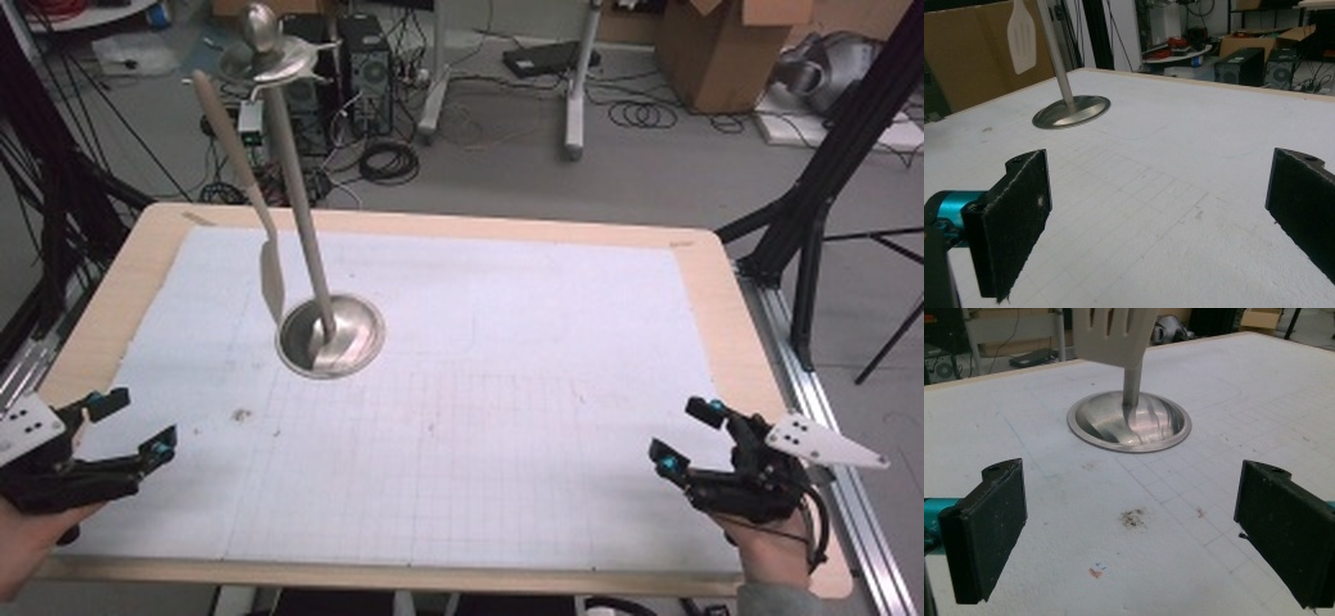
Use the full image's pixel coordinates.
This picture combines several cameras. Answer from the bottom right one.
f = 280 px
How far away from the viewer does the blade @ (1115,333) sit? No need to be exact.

Approximately 27 centimeters.

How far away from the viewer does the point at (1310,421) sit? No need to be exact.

Approximately 37 centimeters.

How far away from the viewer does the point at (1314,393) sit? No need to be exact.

Approximately 45 centimeters.

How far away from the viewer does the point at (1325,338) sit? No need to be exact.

Approximately 339 centimeters.

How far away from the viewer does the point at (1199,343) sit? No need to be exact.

Approximately 64 centimeters.

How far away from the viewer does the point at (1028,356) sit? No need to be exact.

Approximately 223 centimeters.

